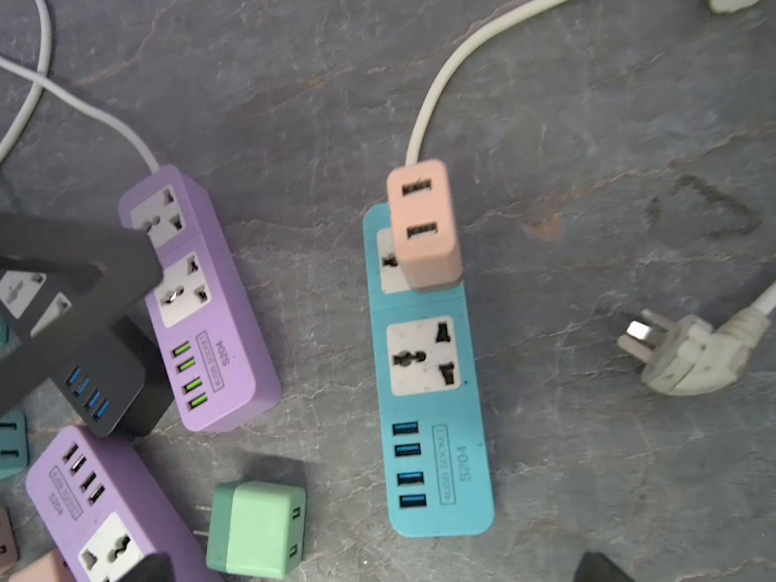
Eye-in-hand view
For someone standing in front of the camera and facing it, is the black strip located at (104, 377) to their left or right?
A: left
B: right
B
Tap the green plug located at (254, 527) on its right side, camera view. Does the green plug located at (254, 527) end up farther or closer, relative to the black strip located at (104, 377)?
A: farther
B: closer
B
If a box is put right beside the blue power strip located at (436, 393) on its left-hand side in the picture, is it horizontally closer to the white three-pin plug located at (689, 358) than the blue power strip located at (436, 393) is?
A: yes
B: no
B
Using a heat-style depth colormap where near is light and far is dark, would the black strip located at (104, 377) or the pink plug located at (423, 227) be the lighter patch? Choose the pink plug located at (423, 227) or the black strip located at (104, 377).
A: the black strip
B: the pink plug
B
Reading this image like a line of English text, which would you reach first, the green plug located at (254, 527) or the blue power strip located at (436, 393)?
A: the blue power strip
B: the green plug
B
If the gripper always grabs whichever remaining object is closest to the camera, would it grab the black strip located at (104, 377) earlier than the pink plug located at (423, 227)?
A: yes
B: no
B
